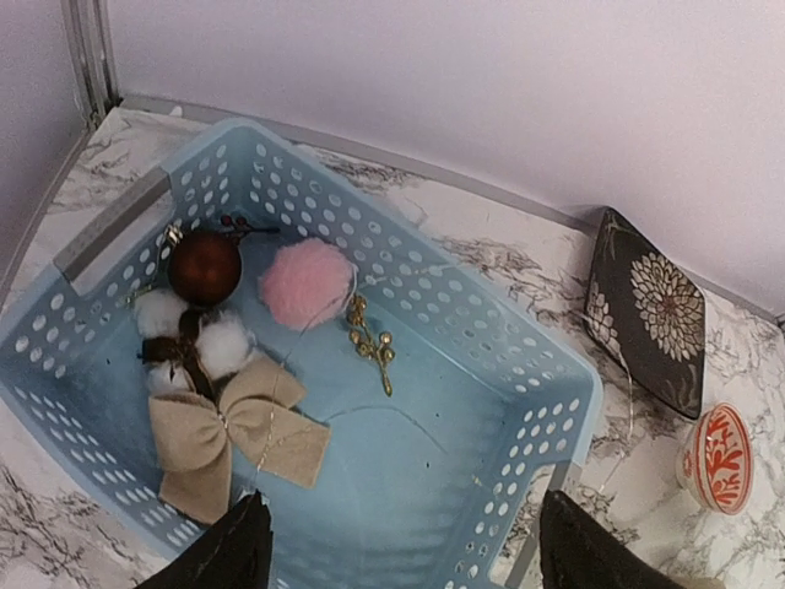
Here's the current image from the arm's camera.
From the wrist camera's view, which side of the dark red bauble at [205, 264] faces away from the gripper: right or left?
Answer:
left
To slide the dark red bauble at [205, 264] to the horizontal centre of the photo, which way should it move, left or right?
Answer:
right
